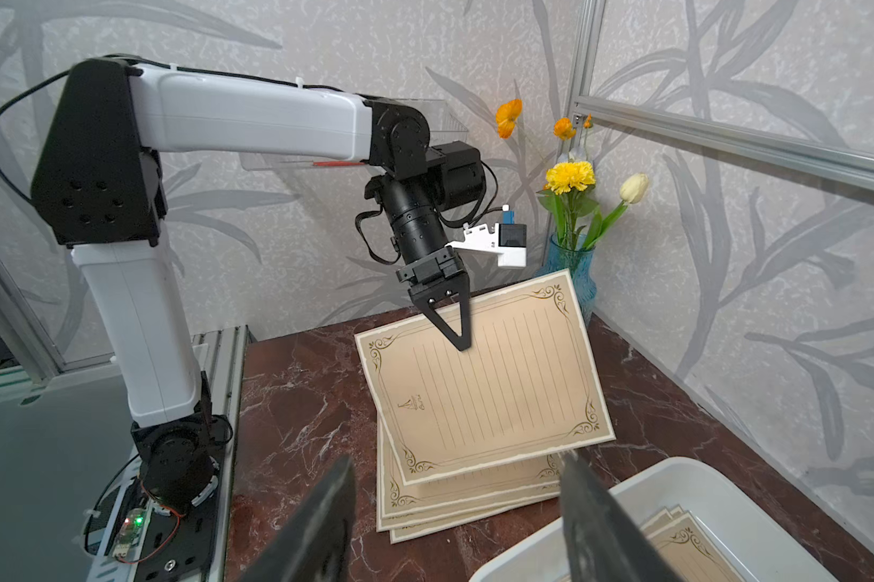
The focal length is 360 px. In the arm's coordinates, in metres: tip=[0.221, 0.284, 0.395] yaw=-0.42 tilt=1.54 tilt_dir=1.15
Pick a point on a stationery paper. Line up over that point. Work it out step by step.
Stationery paper: pixel (504, 403)
Where the gripper would land: below the image
Error right in the image ≈ 0.061 m
Error up in the image ≈ 0.232 m
Image right, in the arm's axes = (cos(yaw), sin(yaw)) = (cos(-0.42), sin(-0.42)) = (0.913, -0.408)
Image up, in the arm's axes = (-sin(yaw), cos(yaw)) = (0.408, 0.913)
Move = error right × image right + error up × image up = 0.061 × (0.913, -0.408) + 0.232 × (0.408, 0.913) = (0.150, 0.187) m
New position = tip + move = (0.221, 0.284) + (0.150, 0.187) = (0.371, 0.471) m
Distance to move = √(0.150² + 0.187²) = 0.240 m
Lined up to begin with (within 0.02 m)? 0.240 ≥ 0.02, so no
